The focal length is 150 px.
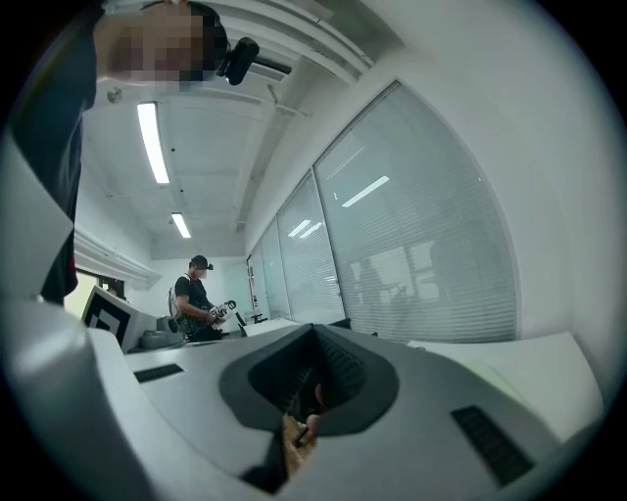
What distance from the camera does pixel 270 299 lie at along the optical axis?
2.684m

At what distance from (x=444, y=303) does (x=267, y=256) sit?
2617 millimetres

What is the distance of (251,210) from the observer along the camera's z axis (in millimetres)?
3712

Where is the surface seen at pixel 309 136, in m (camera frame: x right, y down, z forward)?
(-0.077, -1.285, 1.406)

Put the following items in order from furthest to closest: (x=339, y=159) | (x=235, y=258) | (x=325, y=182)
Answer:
(x=235, y=258)
(x=325, y=182)
(x=339, y=159)

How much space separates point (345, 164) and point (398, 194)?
0.529 metres

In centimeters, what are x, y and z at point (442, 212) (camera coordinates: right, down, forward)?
(60.5, -18.4, 56.8)

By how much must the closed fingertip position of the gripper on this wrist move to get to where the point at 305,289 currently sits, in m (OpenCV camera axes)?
(-0.114, 0.375, 1.510)

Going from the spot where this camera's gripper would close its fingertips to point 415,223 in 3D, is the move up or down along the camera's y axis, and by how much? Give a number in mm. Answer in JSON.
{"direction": "up", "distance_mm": 198}

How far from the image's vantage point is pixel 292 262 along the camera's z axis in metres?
1.840

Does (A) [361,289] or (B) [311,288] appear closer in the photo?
(A) [361,289]

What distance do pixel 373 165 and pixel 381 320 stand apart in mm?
1016

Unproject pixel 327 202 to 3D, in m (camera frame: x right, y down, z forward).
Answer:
(0.103, -0.431, 1.253)

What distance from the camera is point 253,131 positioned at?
5.515ft

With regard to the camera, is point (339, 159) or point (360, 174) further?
point (339, 159)

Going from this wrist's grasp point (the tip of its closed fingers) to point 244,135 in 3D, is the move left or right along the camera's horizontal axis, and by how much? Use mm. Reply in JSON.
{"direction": "left", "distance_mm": 1116}

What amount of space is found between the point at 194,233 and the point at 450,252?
5.381 metres

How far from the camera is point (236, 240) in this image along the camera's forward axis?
4.406m

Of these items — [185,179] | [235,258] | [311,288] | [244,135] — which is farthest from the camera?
[235,258]

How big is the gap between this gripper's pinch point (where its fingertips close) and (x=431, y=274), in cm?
78.7

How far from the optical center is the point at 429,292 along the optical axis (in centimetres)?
63.1

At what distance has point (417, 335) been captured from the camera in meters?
0.663

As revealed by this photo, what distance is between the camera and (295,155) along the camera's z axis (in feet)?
5.459

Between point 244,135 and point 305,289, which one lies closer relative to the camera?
point 305,289

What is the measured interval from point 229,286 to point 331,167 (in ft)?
13.922

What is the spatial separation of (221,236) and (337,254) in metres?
4.367

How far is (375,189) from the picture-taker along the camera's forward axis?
86.6 cm
